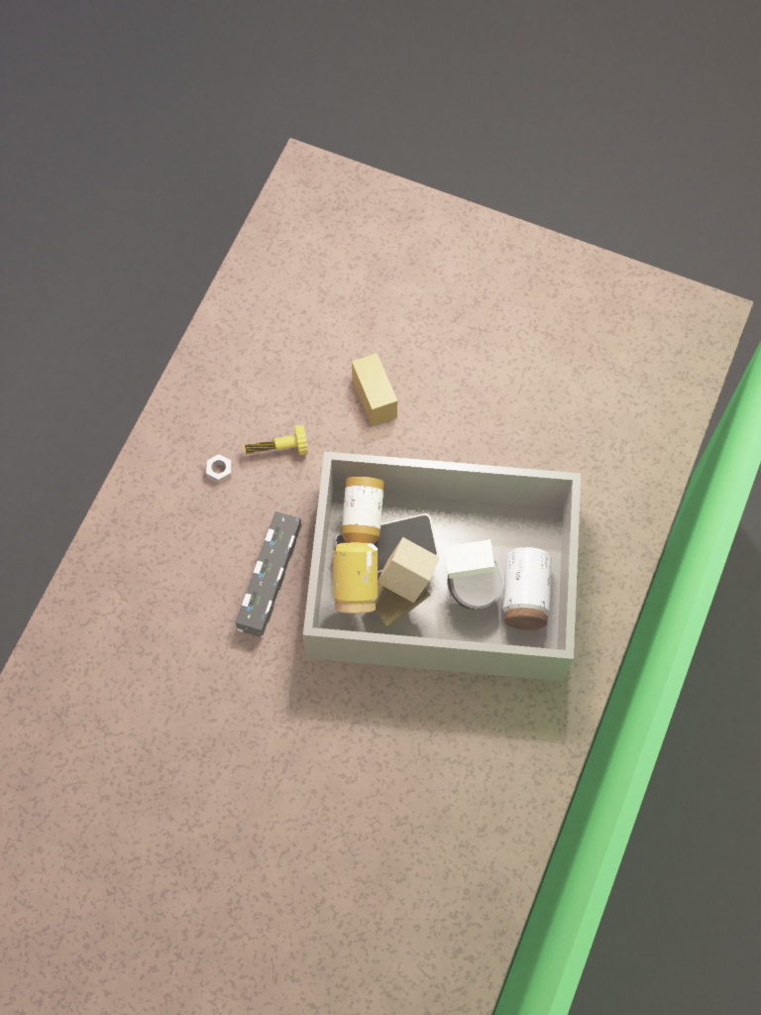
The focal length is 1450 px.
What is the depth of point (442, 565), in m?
2.308
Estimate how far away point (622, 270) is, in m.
2.526
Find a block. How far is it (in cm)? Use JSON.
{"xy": [470, 559], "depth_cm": 219.7}
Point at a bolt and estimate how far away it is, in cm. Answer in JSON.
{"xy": [281, 443], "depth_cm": 235.6}
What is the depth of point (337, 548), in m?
2.162
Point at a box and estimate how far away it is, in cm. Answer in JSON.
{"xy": [408, 570], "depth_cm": 214.2}
